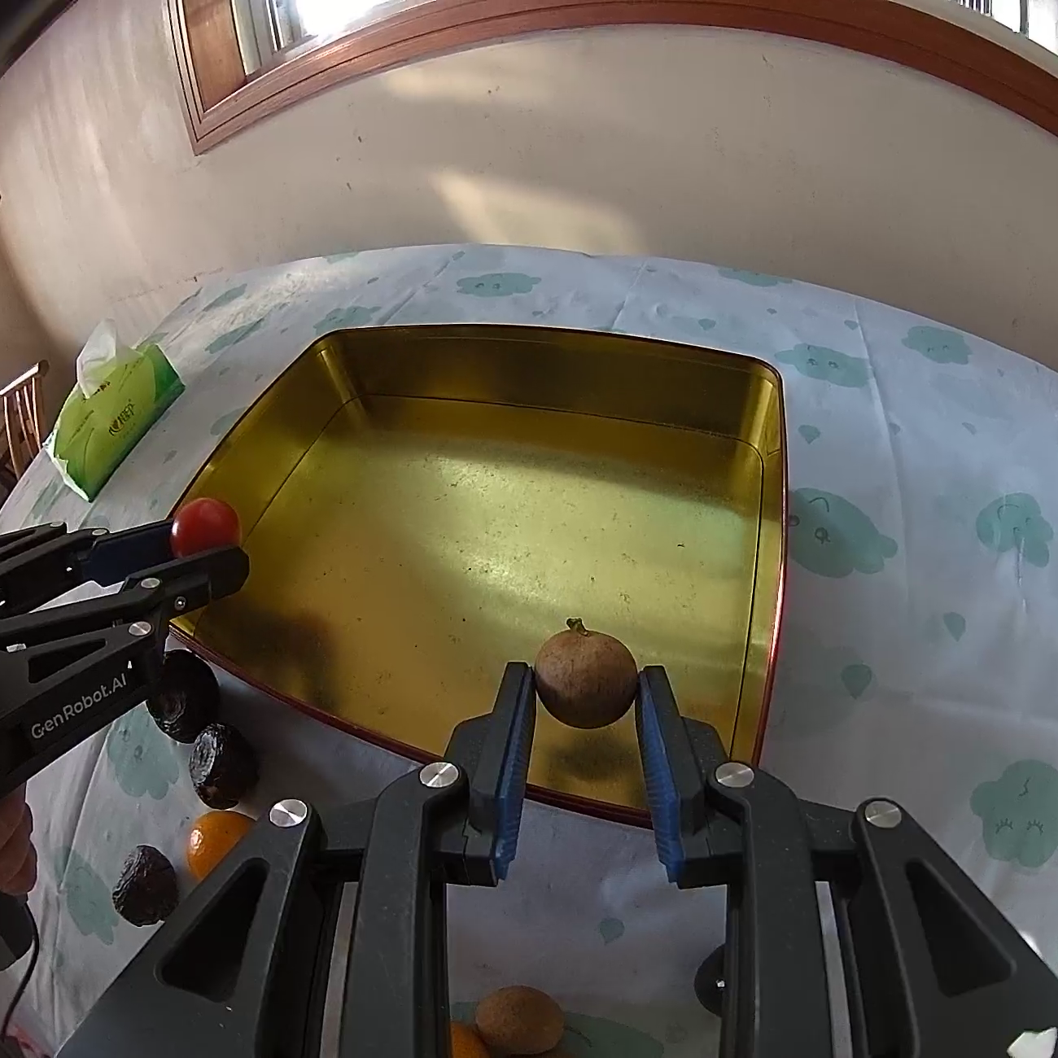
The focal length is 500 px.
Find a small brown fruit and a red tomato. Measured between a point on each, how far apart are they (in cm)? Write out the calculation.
Small brown fruit: pixel (583, 670), depth ~ 11.1 cm
Red tomato: pixel (203, 523), depth ~ 14.8 cm
Difference in the image plane ~ 14.7 cm
Depth difference = 14.8 - 11.1 = 3.7 cm
Total distance = sqrt(difference in the image plane**2 + depth difference**2) = sqrt(14.7**2 + 3.7**2) = 15.2 cm
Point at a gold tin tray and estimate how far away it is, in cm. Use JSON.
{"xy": [439, 494], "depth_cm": 22.1}
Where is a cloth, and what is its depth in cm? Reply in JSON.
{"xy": [1008, 640], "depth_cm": 15.6}
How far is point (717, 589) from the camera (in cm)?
18.6
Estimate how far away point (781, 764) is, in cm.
14.5
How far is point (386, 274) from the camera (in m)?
0.381
